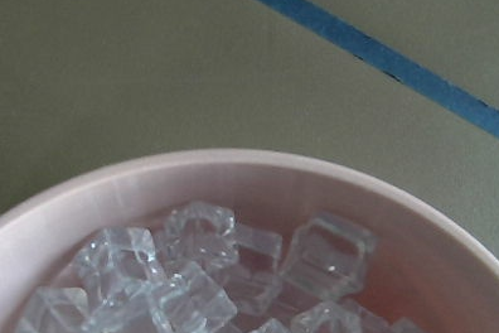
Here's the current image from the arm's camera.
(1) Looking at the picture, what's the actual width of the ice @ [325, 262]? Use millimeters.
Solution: about 25 millimeters
